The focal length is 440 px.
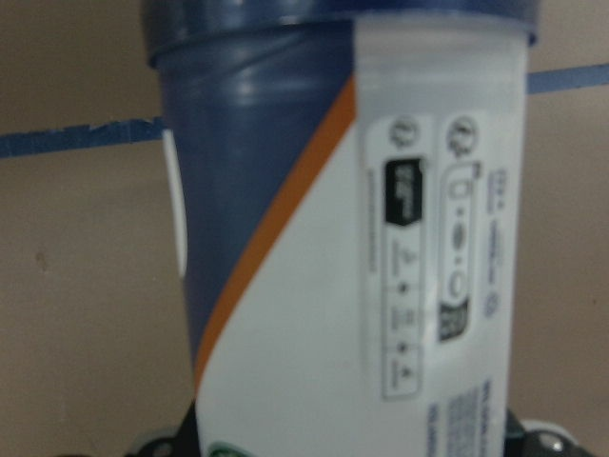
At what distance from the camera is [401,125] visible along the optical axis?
80mm

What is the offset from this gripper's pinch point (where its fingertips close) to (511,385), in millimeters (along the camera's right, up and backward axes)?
(82, -13, -41)

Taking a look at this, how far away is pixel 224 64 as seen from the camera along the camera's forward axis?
3.11 inches

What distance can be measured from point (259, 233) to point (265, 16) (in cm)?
3.7

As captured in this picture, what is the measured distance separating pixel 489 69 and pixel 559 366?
6.54 inches

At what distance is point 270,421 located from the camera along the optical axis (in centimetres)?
8.8

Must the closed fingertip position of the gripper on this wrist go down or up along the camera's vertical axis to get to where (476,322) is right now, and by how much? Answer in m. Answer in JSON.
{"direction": "up", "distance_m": 0.036}

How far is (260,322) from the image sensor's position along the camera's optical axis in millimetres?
85

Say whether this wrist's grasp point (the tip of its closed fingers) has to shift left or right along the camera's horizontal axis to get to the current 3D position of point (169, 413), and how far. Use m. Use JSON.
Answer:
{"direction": "left", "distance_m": 0.069}

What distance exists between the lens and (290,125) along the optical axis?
77 millimetres

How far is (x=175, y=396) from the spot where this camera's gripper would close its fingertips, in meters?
0.073

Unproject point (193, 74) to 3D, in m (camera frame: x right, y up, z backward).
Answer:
(-0.021, 0.029, -0.084)

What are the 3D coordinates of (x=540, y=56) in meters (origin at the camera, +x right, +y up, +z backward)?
(0.113, 0.084, -0.212)

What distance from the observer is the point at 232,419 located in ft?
0.301

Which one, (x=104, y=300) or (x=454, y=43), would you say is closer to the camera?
(x=454, y=43)

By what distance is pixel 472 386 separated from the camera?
0.106 meters

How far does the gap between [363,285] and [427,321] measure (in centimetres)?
1.8

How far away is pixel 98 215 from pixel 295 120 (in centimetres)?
14.0

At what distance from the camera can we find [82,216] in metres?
0.186

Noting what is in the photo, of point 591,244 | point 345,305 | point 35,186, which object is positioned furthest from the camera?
point 591,244

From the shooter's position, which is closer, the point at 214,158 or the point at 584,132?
the point at 214,158

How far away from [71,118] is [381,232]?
0.163m

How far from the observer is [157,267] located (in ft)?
0.616

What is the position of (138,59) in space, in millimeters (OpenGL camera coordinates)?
(-73, 74, -192)

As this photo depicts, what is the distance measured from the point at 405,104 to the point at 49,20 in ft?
0.596

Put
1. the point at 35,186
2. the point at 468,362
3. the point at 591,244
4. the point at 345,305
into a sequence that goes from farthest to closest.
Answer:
the point at 591,244 > the point at 35,186 > the point at 468,362 > the point at 345,305

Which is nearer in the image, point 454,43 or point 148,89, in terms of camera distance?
point 454,43
